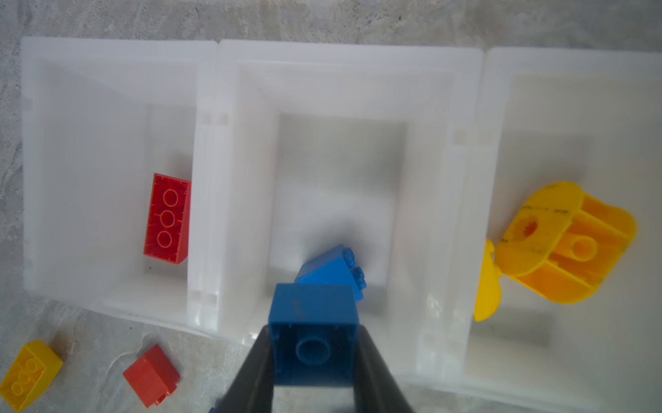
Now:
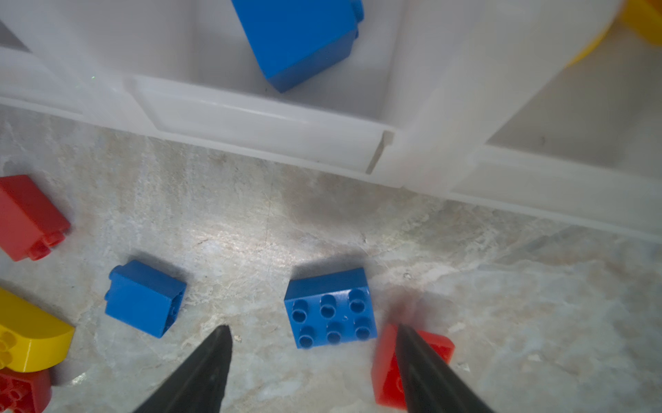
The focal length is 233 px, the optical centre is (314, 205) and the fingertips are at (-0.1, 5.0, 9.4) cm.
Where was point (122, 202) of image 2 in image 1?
[216, 362]
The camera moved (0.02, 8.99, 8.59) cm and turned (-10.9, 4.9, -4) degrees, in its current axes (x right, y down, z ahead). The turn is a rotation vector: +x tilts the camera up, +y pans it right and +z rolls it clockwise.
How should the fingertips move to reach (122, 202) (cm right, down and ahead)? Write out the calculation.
Match in image 1: (216, 362)
Lens distortion: small, but non-square pixels can throw off triangulation
Estimated depth ≈ 14.5 cm
Right of the camera = (x − centre x) × depth ÷ focal length = (122 − 314) × 14.5 ÷ 233 = -11.9 cm
Down from the camera = (y − centre y) × depth ÷ focal length = (202 − 205) × 14.5 ÷ 233 = -0.2 cm
From the fingertips = (right, down, depth) − fingertips = (-11.9, -0.2, 14.5) − (-0.1, 5.0, 9.4) = (-11.8, -5.2, 5.1) cm
Between the fingers? no
